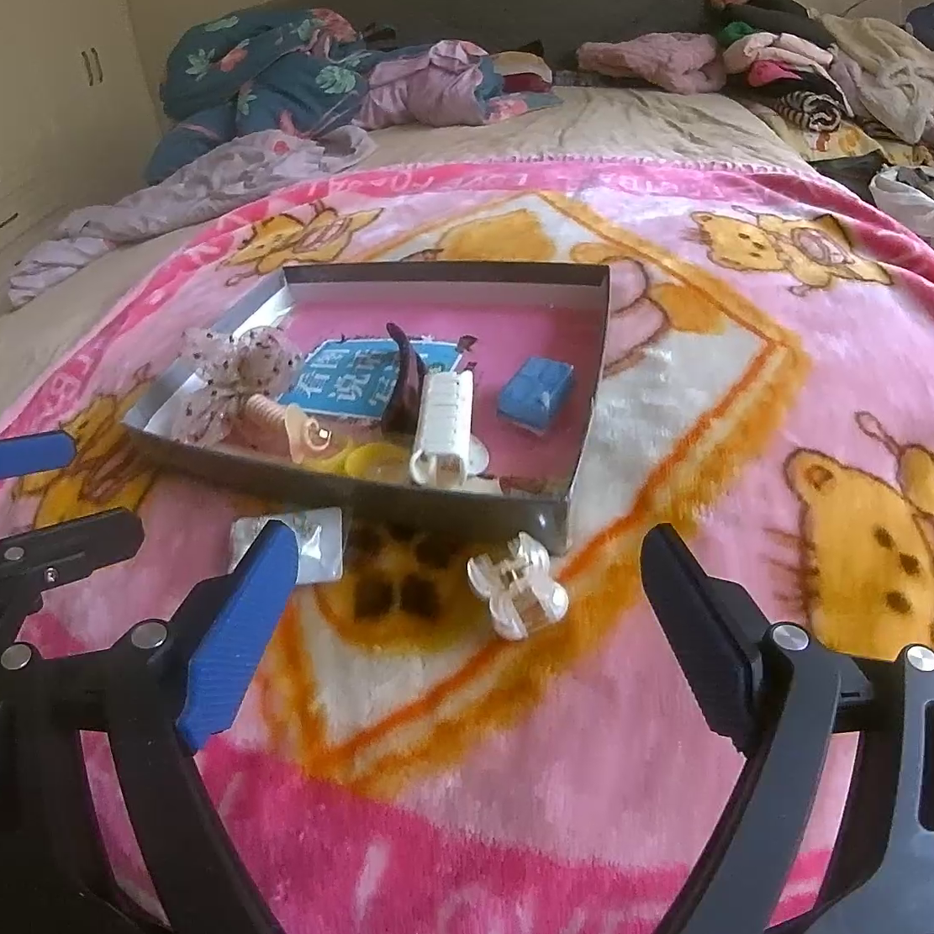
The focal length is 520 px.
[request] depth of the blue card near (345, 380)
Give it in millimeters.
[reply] About 361 millimeters
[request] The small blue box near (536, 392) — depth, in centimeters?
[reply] About 28.3 centimeters
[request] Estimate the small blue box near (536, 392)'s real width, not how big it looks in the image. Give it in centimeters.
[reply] About 3.3 centimeters
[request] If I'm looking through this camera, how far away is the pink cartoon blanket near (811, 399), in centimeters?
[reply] About 28.1 centimeters
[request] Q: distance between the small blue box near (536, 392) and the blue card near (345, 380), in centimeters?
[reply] About 14.8 centimeters
